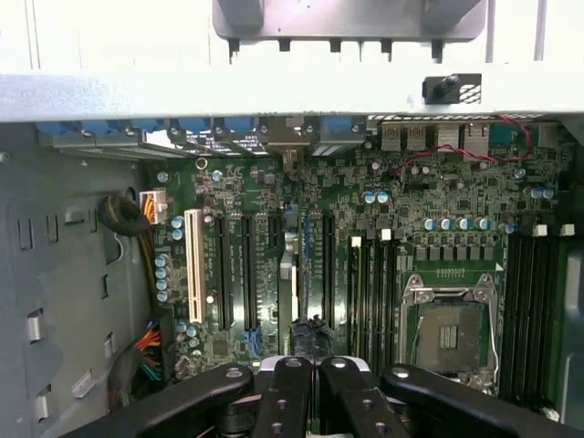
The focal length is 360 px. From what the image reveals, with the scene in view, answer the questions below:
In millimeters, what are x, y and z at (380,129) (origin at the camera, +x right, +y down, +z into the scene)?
(63, -66, 253)

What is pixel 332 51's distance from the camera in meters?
0.279

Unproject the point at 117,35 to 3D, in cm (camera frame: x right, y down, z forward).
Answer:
(-13.6, -14.7, 27.8)

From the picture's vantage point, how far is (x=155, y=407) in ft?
0.272

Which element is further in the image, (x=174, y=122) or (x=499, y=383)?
(x=499, y=383)

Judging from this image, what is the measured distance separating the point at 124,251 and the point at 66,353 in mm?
73

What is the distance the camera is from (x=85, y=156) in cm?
20.1

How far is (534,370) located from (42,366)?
338mm

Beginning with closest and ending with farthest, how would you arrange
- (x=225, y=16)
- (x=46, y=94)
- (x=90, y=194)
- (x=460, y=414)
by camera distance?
(x=460, y=414), (x=46, y=94), (x=90, y=194), (x=225, y=16)

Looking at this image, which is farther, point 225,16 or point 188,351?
point 188,351

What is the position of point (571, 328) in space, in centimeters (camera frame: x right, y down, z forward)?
(21.7, 8.2, 27.5)

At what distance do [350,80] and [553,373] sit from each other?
0.304m

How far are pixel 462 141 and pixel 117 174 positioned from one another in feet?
0.759

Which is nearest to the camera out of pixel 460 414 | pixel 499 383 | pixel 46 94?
pixel 460 414

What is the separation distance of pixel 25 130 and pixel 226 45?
0.558 ft

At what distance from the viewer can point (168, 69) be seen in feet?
0.389

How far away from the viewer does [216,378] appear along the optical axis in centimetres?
9.6

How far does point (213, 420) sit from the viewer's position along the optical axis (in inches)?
3.64

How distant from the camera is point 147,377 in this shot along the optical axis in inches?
10.20

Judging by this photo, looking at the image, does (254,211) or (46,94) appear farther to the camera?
(254,211)

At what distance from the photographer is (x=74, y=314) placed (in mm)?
192

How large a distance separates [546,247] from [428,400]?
9.64 inches

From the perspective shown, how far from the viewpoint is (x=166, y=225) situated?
27.6 centimetres
